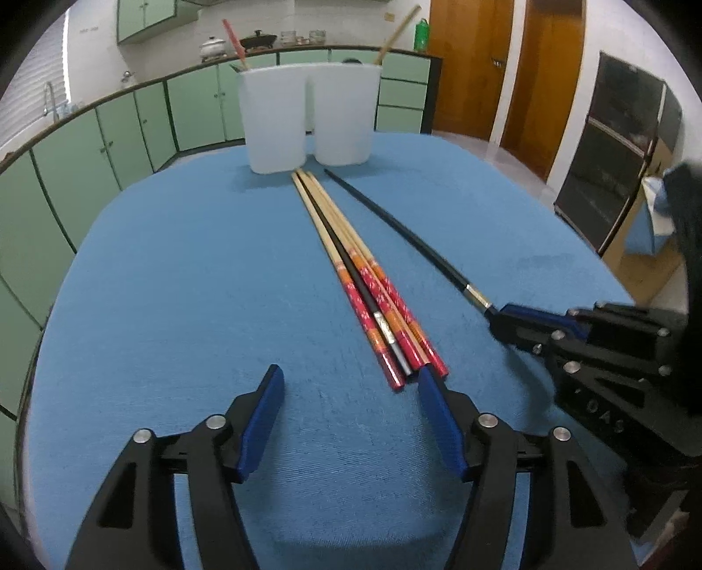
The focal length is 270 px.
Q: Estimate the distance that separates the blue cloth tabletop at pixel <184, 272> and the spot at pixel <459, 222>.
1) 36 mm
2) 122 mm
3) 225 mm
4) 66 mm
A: 3) 225 mm
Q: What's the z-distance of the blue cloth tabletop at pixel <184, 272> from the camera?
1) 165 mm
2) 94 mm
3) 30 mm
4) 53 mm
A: 1) 165 mm
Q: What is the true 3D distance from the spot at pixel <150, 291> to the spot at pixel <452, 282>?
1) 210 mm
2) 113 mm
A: 1) 210 mm
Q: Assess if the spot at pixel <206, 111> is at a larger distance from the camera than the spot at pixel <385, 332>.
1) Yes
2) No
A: 1) Yes
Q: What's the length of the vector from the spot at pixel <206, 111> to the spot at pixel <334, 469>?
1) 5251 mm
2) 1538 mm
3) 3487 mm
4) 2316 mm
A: 4) 2316 mm
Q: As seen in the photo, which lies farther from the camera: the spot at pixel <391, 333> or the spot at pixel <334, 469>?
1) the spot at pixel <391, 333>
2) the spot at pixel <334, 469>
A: 1) the spot at pixel <391, 333>
